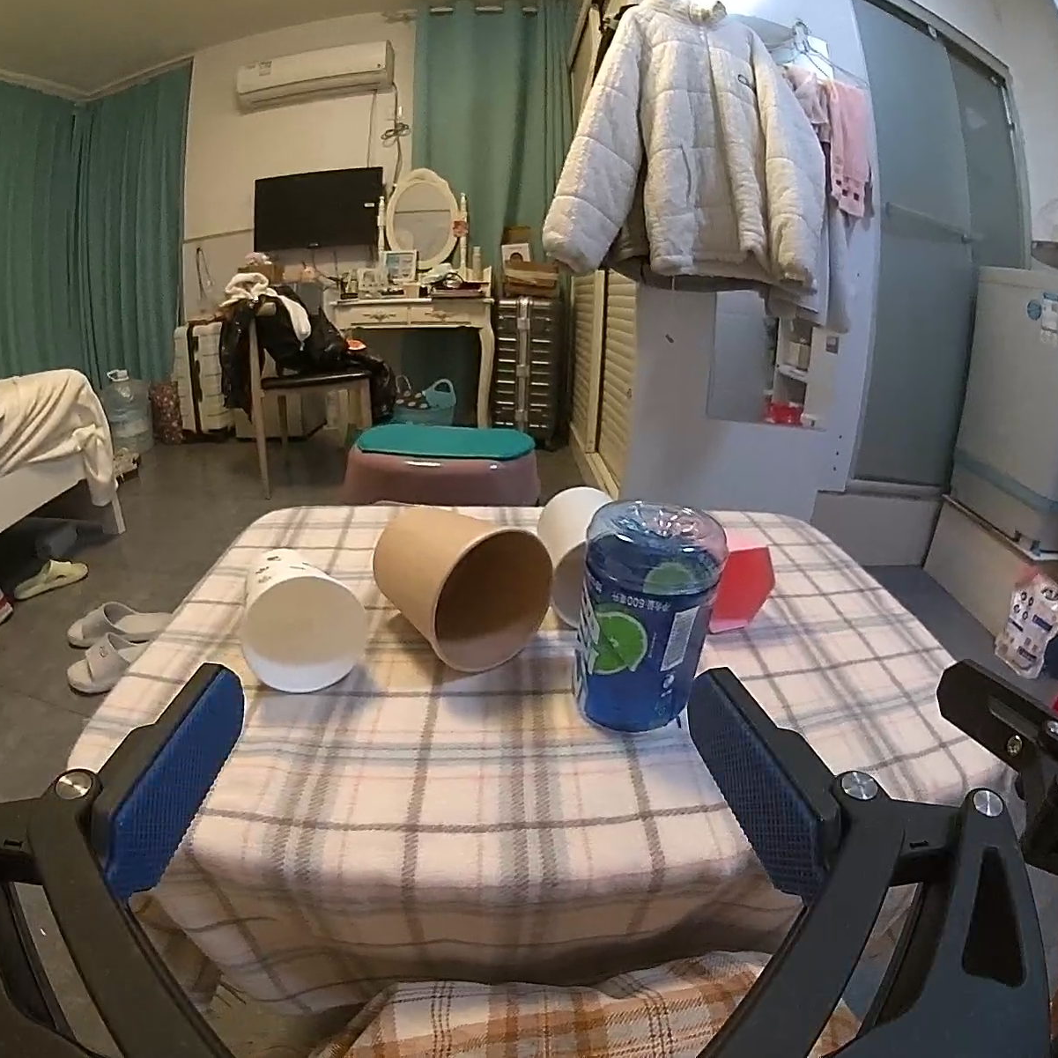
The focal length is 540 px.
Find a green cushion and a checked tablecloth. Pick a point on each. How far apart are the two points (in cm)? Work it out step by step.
Green cushion: at (444, 441), depth ≈ 95.0 cm
Checked tablecloth: at (450, 759), depth ≈ 25.0 cm
Offset across the image ≈ 25.3 cm
Depth offset = 95.0 − 25.0 = 70.0 cm
Distance = √(offset across the image² + depth offset²) = √(25.3² + 70.0²) = 74.4 cm
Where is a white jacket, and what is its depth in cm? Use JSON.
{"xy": [697, 143], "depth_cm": 88.8}
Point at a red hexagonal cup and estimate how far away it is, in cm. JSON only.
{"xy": [745, 588], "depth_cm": 33.4}
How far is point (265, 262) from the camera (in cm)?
241.4
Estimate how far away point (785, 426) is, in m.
1.273
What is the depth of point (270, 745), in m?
0.251
